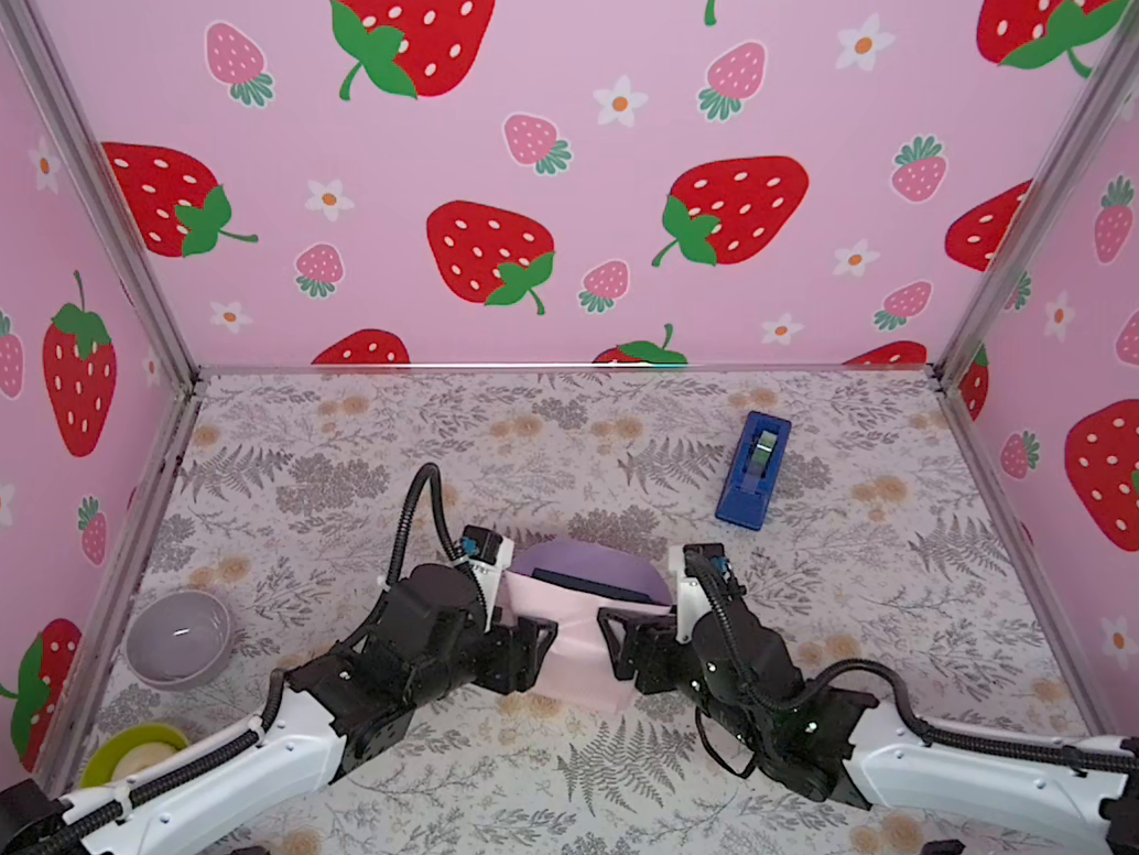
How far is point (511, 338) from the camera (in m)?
1.240
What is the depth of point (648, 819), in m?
0.833
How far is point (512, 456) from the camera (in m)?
1.140
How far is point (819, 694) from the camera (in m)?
0.659
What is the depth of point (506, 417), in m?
1.191
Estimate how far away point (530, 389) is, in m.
1.224
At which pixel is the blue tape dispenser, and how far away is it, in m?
(752, 473), 1.045 m
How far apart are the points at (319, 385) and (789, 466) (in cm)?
70.2
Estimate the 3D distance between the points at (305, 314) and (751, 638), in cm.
82.7
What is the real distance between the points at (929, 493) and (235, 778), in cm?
95.4
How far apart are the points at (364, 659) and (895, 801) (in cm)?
41.6
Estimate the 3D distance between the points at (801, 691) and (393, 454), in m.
0.665
